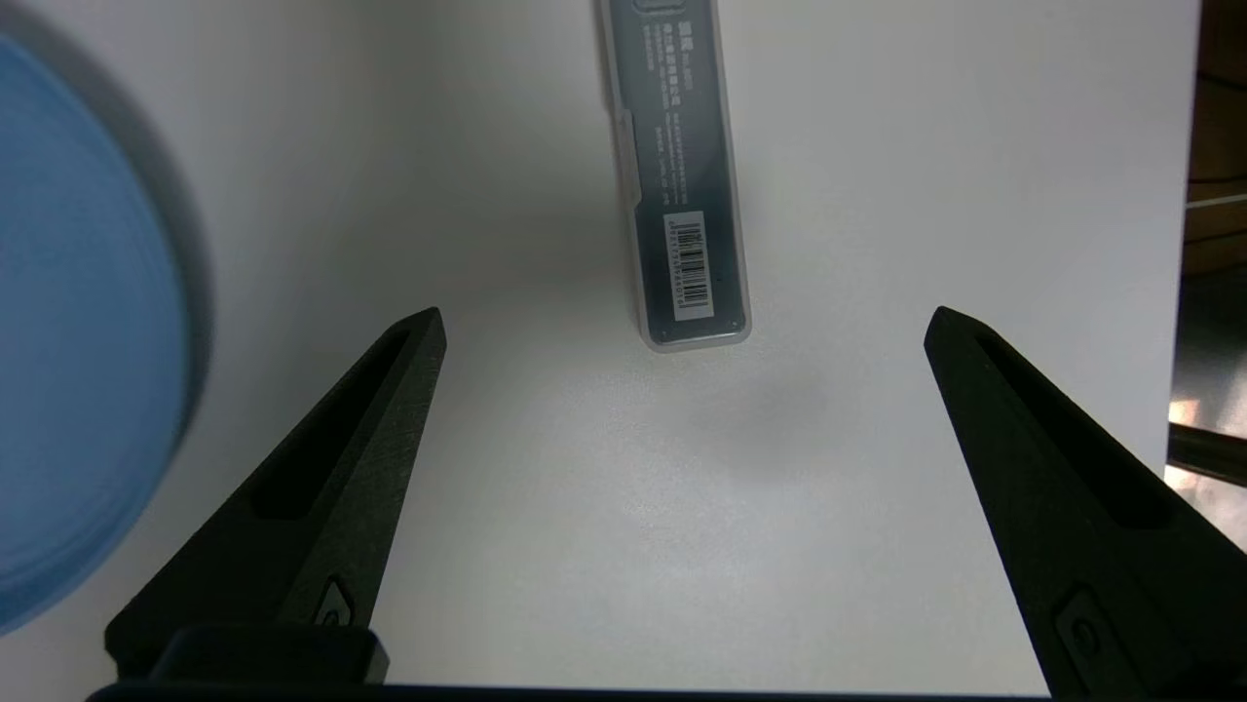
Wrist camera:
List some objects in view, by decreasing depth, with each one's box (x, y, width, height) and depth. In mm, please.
1. gray rectangular plastic case: [601, 0, 150, 352]; 204 mm
2. blue round plate: [0, 35, 191, 599]; 201 mm

